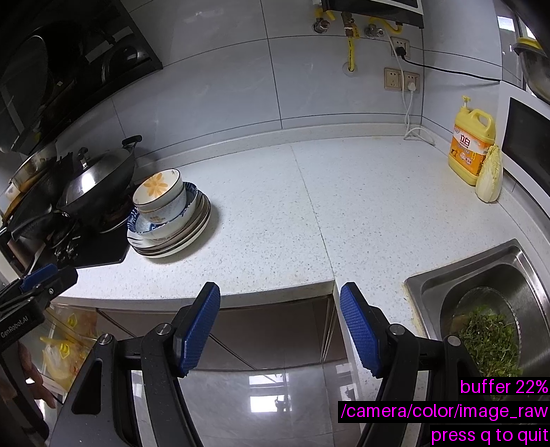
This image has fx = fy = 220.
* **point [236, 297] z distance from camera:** 12.4 inches
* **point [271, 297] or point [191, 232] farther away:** point [191, 232]
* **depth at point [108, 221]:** 20.3 inches
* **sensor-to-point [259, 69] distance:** 21.6 inches
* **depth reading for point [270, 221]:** 16.5 inches
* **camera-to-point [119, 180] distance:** 18.5 inches
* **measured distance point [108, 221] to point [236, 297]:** 19.9 inches
